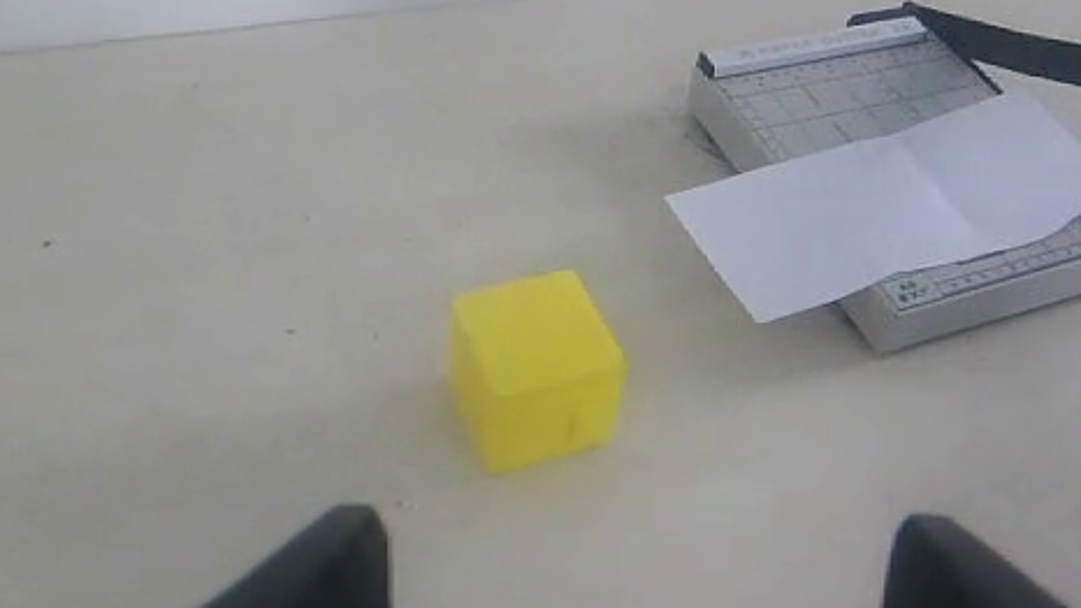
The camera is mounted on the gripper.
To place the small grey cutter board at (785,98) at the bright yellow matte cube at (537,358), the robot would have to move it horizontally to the left in the image.
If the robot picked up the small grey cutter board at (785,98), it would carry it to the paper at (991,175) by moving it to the right in the frame.
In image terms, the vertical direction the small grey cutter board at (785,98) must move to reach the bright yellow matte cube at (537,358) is down.
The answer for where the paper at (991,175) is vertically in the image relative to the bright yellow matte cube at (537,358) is up.
